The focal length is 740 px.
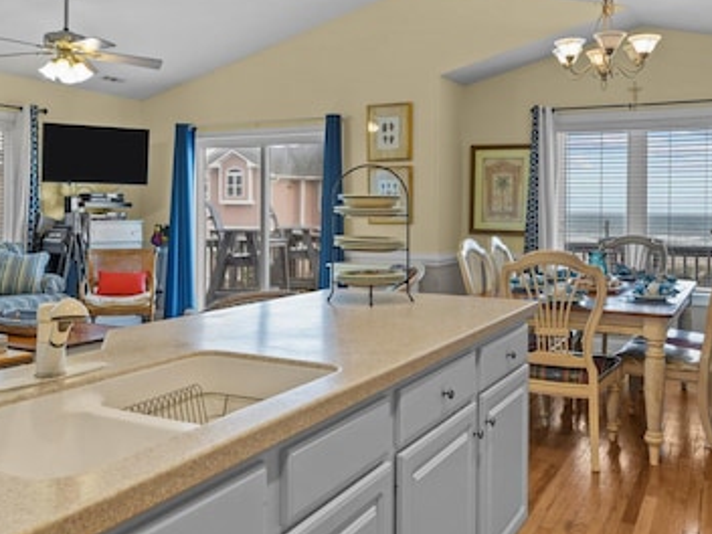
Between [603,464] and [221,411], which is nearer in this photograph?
[221,411]

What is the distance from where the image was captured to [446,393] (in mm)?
2006

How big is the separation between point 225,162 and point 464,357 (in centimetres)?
596

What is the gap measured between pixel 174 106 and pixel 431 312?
5984mm

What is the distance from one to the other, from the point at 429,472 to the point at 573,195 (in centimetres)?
513

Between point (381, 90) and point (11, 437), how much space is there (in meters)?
5.58

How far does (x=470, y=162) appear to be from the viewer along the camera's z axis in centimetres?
684

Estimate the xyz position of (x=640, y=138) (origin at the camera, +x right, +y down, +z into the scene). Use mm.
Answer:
(2461, -1112, 6271)

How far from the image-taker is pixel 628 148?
20.8 feet

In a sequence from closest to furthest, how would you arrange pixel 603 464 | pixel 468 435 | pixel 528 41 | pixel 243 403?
1. pixel 243 403
2. pixel 468 435
3. pixel 603 464
4. pixel 528 41

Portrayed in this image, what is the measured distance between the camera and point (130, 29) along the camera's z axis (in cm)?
604

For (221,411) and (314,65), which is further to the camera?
(314,65)

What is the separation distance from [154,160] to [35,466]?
6.88 metres

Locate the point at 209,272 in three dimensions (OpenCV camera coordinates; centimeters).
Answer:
(-154, 4, 787)

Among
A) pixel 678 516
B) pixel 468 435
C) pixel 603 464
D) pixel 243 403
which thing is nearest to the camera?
pixel 243 403

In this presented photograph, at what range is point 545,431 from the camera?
4229mm

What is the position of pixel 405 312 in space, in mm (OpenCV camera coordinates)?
(168, 150, 2507)

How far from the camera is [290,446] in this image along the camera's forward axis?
1.36 m

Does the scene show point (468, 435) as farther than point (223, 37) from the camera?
No

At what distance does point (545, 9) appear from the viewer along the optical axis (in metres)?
5.71

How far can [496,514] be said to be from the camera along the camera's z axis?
8.00 feet

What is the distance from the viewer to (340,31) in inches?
264

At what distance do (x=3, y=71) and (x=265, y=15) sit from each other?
249 centimetres
